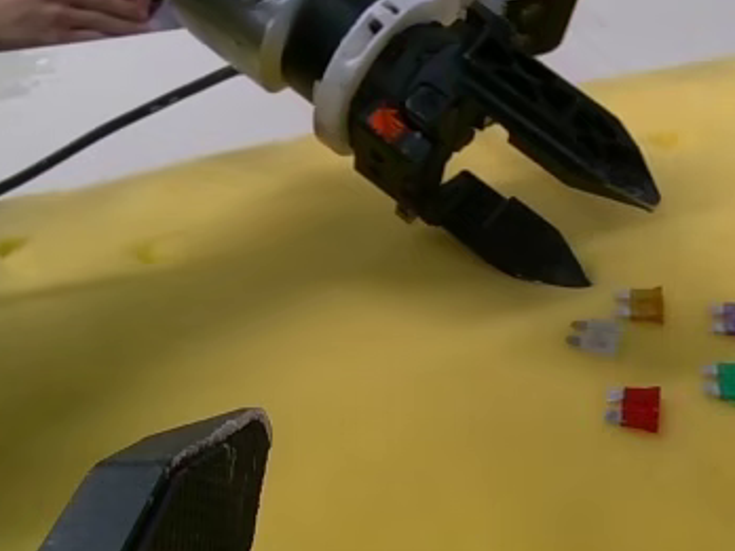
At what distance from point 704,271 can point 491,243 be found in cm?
8.8

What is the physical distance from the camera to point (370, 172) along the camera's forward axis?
1.041ft

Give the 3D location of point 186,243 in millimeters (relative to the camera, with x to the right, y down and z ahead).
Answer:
(-75, -13, 366)

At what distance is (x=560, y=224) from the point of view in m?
0.354

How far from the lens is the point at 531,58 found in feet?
0.970

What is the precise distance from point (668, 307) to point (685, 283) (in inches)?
0.67

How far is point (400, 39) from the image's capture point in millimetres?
302

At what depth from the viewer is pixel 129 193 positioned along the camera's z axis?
0.404 m

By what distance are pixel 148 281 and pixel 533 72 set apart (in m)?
0.172

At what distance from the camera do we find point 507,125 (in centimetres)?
29.1

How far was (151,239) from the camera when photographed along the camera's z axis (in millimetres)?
371

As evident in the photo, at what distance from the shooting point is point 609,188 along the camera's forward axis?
28.9 cm

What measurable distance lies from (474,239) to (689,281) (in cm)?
8.8

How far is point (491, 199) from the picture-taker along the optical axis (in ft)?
1.114

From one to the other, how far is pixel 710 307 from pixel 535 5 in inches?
5.17

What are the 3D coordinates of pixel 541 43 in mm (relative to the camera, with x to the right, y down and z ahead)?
(68, -89, 322)

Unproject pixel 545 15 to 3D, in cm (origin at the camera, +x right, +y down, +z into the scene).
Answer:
(6.8, -9.7, 31.4)
